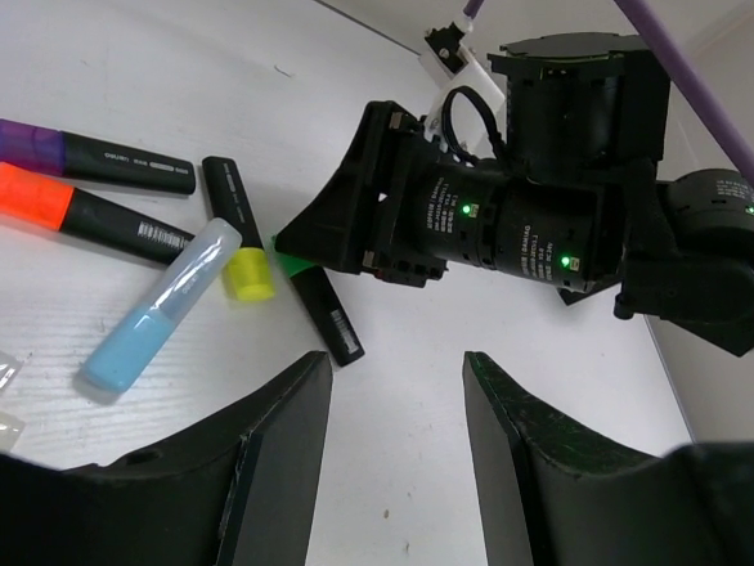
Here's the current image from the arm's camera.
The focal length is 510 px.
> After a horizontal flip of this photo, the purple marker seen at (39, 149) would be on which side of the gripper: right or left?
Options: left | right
right
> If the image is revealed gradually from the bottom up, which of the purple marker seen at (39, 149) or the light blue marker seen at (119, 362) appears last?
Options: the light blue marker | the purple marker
the purple marker
